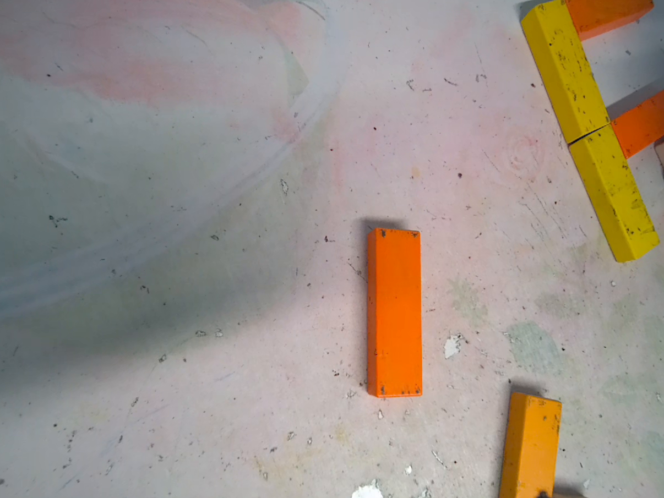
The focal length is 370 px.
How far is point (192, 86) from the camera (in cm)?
19.9
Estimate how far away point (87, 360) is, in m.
0.176
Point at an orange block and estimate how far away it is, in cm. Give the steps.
Location: (396, 302)
Edges: (368, 312), (421, 312)
Size in the image = 421 - 368 = 53 px
Real size ≈ 3.1 cm
Distance from the camera = focal length * real size / size in the image = 370 * 3.1 / 53 = 21.6 cm
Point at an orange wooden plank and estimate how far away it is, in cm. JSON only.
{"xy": [616, 2], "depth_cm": 27.1}
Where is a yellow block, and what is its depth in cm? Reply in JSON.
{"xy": [553, 41], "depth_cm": 25.2}
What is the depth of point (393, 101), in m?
0.231
